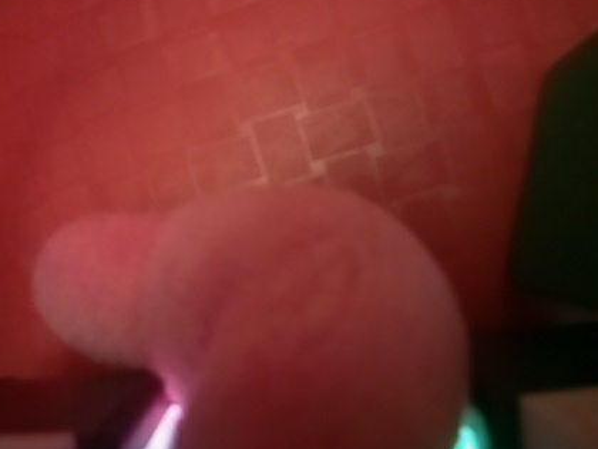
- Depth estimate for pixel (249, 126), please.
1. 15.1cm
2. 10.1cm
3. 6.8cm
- 3
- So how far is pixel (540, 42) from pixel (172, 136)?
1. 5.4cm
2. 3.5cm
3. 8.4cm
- 1
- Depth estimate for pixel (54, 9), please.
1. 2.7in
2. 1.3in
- 1
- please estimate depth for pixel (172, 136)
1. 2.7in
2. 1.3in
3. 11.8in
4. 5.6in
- 1
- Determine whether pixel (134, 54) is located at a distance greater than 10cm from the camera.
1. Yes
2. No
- 2
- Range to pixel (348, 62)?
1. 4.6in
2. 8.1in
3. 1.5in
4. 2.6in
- 4
